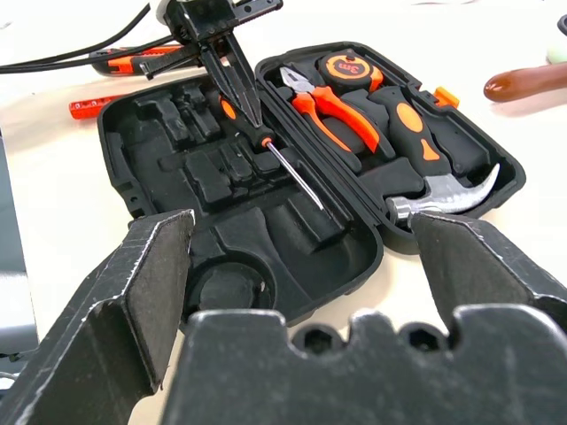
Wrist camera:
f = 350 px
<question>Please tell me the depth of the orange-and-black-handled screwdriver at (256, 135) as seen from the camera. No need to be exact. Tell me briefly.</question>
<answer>The depth is 29 cm.</answer>
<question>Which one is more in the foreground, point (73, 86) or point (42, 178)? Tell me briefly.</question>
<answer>The closer one is point (42, 178).</answer>
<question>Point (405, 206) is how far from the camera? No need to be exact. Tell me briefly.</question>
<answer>The camera is 25 cm from point (405, 206).</answer>
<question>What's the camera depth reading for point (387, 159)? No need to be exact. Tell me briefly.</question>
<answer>It's about 29 cm away.</answer>
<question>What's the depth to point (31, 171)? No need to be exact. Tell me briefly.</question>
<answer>Approximately 29 cm.</answer>
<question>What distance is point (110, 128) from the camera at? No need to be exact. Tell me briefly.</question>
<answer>29 cm.</answer>
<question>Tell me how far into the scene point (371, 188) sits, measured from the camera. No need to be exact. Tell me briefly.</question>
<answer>Depth: 26 cm.</answer>
